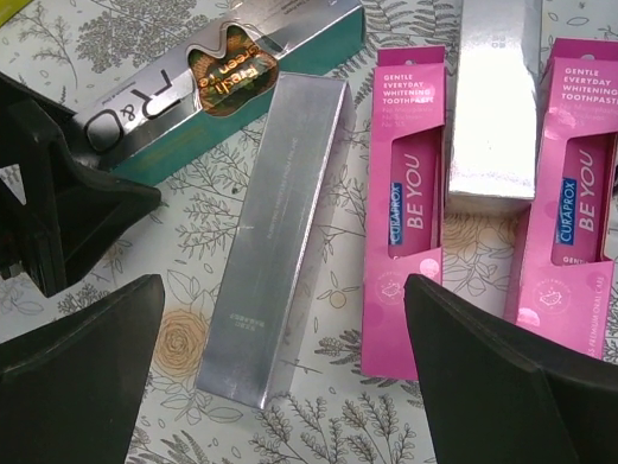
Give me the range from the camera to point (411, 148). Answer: 24.7 cm from the camera.
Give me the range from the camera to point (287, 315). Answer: 22.2 cm from the camera.
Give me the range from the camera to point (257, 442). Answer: 25.5 cm from the camera.
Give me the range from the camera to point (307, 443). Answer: 25.0 cm from the camera.
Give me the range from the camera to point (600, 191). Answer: 23.2 cm from the camera.
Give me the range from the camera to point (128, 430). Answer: 11.7 cm from the camera.
